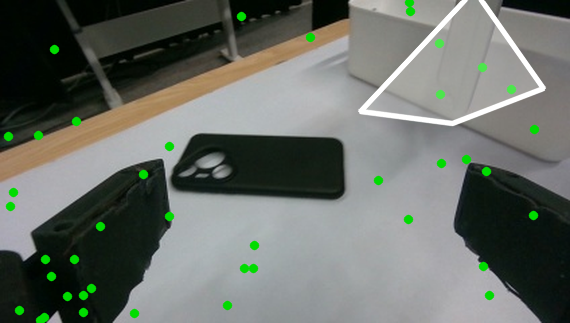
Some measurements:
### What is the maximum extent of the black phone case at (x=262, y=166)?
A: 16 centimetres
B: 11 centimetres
A: 16 centimetres

